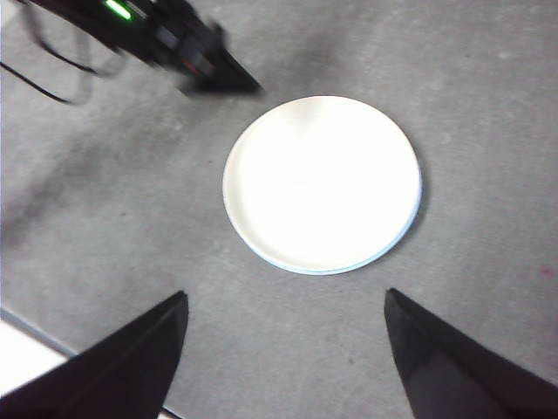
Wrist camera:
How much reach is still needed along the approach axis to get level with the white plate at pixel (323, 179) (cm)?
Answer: About 32.0 centimetres.
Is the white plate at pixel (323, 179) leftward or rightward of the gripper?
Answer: Right.
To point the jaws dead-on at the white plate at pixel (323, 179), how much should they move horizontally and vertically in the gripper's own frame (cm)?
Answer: 4.2 centimetres to the right, 5.7 centimetres down.
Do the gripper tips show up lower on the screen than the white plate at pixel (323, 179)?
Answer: Yes.
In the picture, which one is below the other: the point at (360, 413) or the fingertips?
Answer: The point at (360, 413).
